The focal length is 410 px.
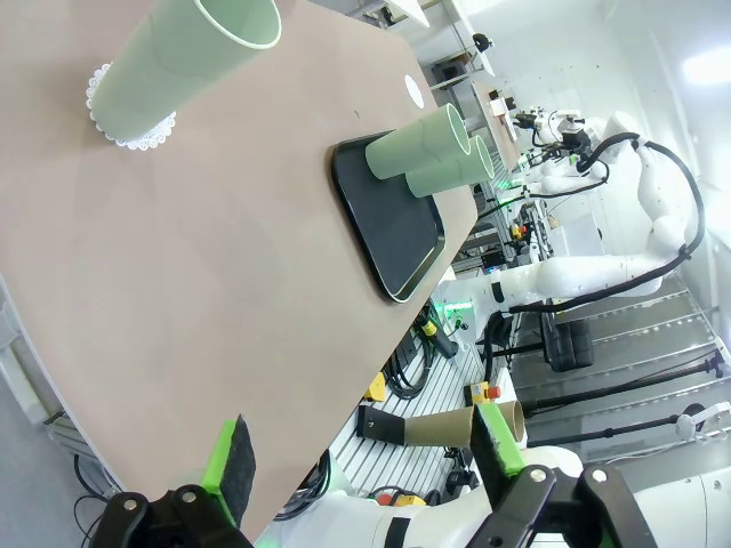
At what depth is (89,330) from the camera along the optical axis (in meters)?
0.250

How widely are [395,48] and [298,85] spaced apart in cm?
58.0

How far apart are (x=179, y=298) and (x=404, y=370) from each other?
2.123ft

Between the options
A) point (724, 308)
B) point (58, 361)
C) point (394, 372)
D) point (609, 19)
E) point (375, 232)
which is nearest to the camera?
point (58, 361)

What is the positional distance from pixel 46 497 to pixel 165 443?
0.953 meters

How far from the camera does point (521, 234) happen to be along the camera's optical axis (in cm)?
262.7

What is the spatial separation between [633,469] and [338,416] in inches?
130.63

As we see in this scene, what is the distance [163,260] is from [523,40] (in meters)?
4.878

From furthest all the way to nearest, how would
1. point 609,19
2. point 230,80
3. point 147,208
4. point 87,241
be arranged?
point 609,19 → point 230,80 → point 147,208 → point 87,241

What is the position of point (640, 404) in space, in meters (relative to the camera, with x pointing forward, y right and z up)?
(3.081, 2.504, -1.155)

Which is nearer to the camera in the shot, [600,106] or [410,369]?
[410,369]

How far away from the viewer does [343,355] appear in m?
0.499

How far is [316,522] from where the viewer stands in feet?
1.635

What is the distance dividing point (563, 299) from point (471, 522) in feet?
2.687

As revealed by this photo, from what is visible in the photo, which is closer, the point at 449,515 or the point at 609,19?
the point at 449,515

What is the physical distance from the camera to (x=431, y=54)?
12.527 feet

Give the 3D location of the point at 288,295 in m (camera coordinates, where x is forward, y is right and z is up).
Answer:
(0.441, -0.083, -0.018)

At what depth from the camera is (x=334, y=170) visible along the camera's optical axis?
563 mm

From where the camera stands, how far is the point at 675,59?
259.1cm

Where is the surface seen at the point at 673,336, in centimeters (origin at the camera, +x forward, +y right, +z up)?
(340.8, 316.0, -59.8)

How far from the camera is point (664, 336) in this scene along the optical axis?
3485mm

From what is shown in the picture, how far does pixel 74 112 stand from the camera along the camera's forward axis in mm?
261

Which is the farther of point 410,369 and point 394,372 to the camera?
point 410,369
